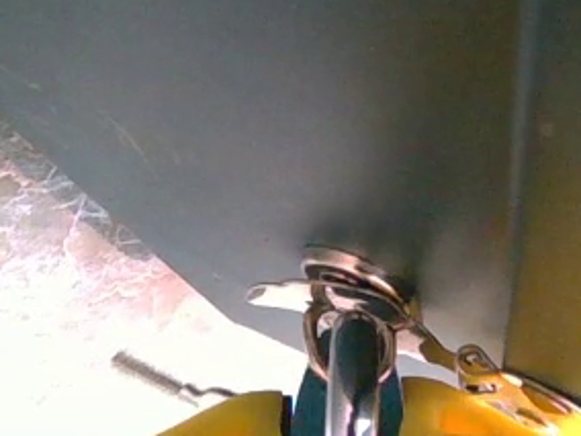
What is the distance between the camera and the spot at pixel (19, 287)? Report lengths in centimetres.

12.8 cm.

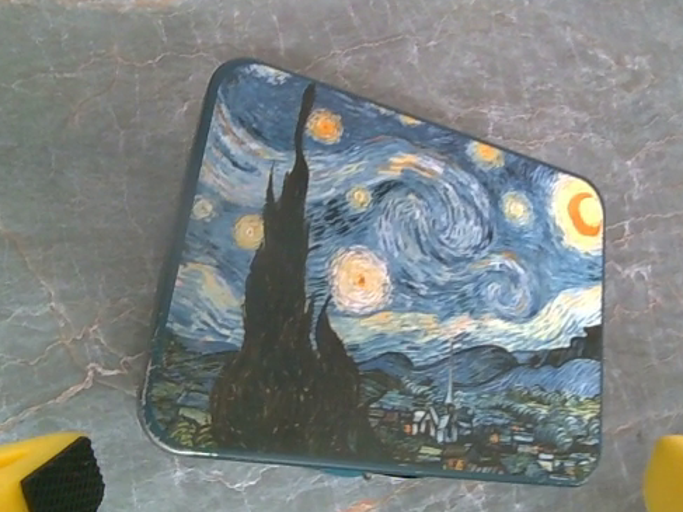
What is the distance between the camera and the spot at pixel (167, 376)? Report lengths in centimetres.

15.8 cm.

